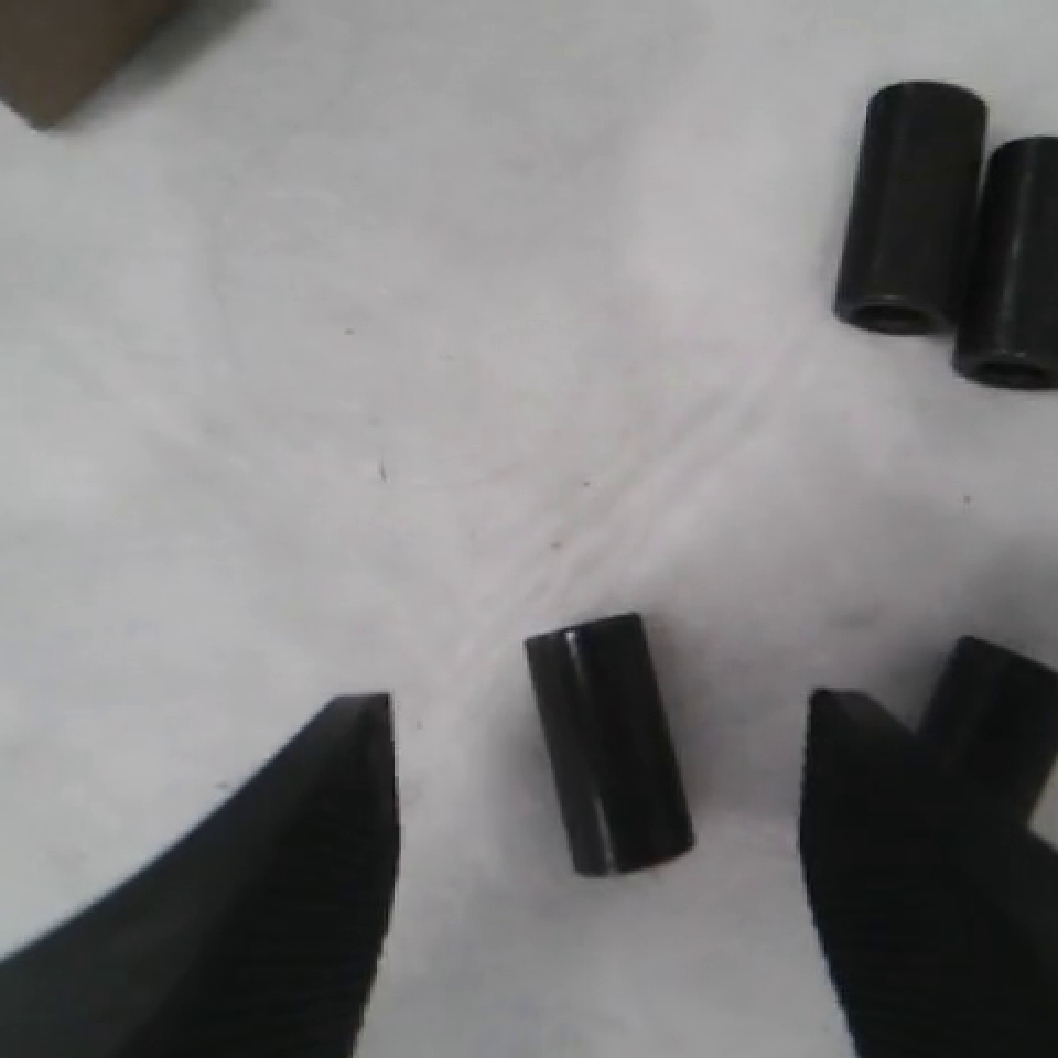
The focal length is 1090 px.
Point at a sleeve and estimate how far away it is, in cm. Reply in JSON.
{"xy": [609, 761], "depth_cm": 14.9}
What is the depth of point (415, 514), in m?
0.170
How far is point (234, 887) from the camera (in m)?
0.078
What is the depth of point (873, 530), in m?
0.166
